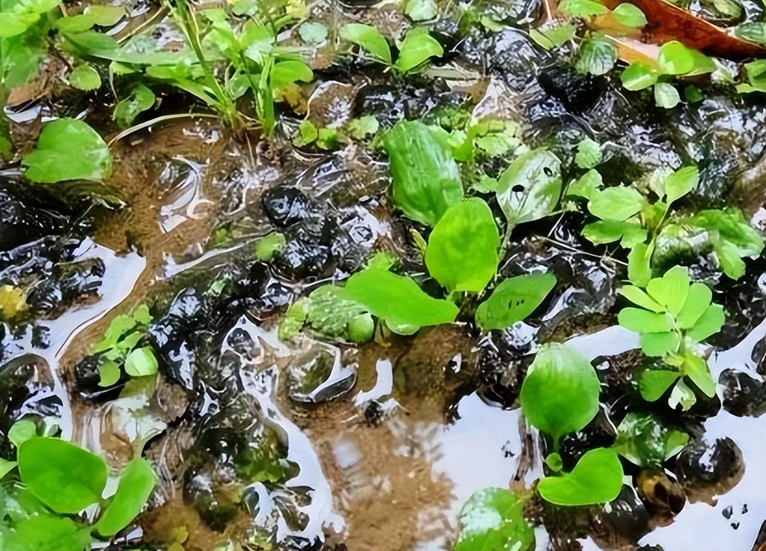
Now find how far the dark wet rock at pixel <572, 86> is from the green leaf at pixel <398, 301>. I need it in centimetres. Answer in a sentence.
The real-world distance between the green leaf at pixel <398, 301> and the dark wet rock at pixel <572, 86> is approximately 17.7 centimetres.
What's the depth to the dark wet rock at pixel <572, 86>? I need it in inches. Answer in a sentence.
The z-distance from the camera to the dark wet rock at pixel <572, 86> is 24.4 inches.
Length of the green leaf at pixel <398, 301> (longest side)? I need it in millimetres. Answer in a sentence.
At full length, the green leaf at pixel <398, 301> measures close to 49 millimetres.
